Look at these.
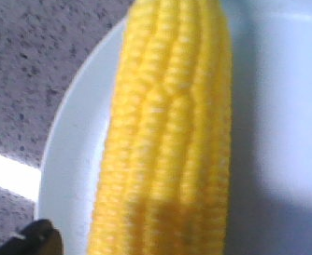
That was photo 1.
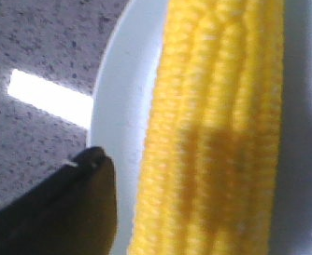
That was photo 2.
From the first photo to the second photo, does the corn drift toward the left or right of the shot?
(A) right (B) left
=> A
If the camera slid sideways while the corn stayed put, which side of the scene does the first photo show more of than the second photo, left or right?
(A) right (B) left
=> A
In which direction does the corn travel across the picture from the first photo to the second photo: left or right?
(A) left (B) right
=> B
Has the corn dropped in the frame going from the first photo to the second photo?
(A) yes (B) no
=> B
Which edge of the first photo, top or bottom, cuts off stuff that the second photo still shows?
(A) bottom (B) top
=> A
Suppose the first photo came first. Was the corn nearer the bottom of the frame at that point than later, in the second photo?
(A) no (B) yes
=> B
